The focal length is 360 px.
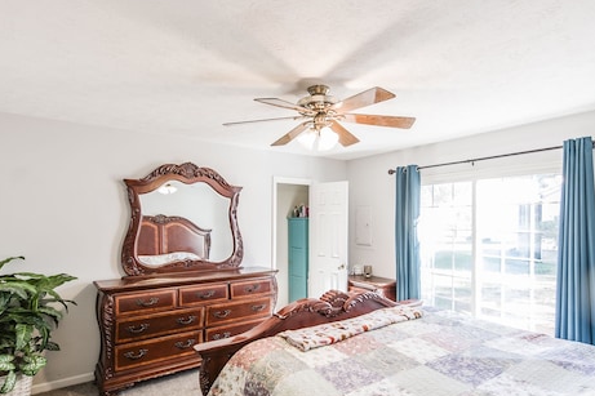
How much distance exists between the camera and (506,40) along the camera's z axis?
1.84m

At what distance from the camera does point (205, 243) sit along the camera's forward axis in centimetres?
406

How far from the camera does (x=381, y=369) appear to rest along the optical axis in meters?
1.77

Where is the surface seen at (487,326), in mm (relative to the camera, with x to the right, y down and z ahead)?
(1324, 903, 2393)

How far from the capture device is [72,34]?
1865mm

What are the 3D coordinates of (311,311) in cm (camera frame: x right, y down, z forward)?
(10, 80, 246)

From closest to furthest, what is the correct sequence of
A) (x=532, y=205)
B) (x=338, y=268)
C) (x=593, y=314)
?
(x=593, y=314), (x=532, y=205), (x=338, y=268)

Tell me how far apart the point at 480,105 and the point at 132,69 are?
8.15 ft

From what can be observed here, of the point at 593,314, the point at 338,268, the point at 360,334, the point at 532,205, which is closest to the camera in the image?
the point at 360,334

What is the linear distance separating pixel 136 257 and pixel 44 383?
50.5 inches

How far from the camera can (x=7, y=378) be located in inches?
100

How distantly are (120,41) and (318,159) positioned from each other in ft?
11.1

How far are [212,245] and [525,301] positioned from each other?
3285mm

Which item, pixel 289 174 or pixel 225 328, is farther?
pixel 289 174

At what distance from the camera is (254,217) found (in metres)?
4.48

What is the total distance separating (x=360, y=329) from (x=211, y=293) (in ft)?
5.69

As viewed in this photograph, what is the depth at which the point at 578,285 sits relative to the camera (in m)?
2.79

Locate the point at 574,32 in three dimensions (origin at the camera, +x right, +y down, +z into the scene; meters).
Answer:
(1.36, -0.80, 1.75)

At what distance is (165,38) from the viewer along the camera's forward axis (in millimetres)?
1874

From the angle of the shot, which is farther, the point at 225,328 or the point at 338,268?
the point at 338,268

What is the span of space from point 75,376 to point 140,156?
2124mm

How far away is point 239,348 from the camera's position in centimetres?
218

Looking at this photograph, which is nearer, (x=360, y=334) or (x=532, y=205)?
(x=360, y=334)
